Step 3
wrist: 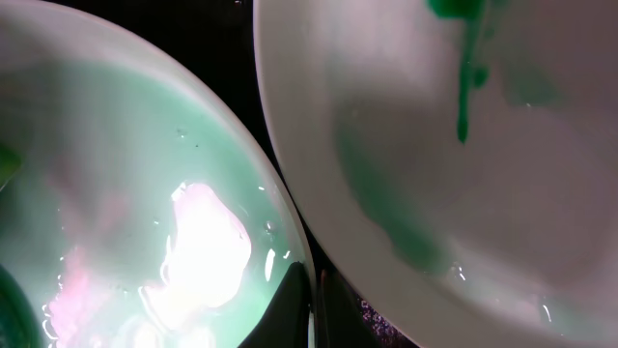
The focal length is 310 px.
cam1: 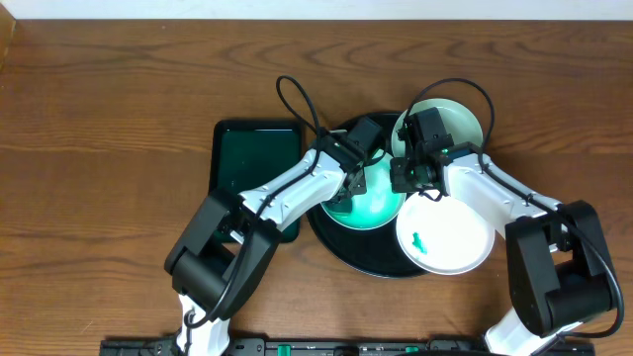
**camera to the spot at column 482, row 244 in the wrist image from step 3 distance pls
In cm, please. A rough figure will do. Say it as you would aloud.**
Nine centimetres.

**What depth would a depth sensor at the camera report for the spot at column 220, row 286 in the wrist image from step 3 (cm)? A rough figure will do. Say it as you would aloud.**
Eleven centimetres.

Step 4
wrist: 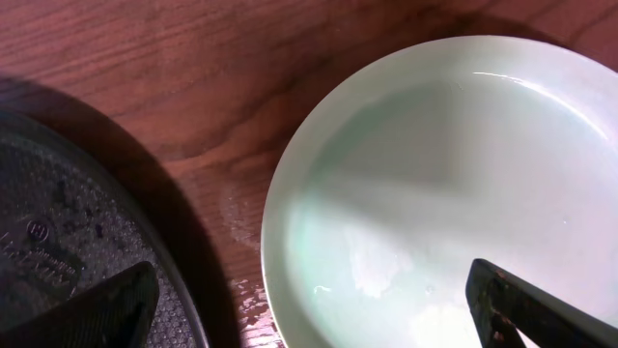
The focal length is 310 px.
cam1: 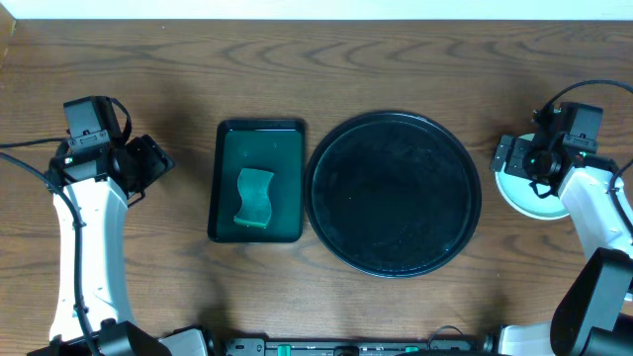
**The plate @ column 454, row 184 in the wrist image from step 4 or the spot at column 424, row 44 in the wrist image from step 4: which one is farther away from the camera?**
The plate @ column 454, row 184 in the wrist image from step 4.

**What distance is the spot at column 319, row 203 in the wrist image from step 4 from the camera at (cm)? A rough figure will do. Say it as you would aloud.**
Sixteen centimetres.

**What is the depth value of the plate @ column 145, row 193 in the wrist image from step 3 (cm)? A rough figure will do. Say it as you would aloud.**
Eleven centimetres.

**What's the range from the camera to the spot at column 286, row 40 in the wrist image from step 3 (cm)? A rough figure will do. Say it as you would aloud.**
Eight centimetres.

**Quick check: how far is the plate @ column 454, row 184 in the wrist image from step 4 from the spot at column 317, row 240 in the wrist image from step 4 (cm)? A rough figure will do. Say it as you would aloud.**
Seven centimetres.

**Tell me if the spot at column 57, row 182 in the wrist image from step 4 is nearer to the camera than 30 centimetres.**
Yes.

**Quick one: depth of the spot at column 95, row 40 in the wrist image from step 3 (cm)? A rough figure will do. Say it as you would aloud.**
Nine centimetres.

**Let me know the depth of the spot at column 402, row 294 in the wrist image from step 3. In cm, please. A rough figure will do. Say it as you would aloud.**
Nine centimetres.

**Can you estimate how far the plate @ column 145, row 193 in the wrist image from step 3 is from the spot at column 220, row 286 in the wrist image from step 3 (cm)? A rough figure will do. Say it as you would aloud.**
Four centimetres.

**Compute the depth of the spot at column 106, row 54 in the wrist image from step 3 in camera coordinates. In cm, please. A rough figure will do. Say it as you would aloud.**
Nine centimetres.

